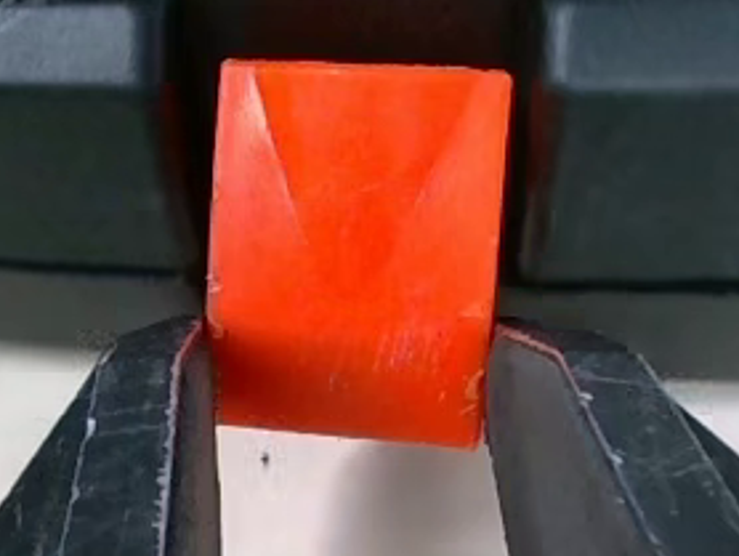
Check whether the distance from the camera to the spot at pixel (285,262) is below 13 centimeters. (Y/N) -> Y
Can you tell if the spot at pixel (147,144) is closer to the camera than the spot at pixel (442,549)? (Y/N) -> Y
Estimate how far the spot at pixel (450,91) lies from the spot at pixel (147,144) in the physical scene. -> ~2.8 centimeters
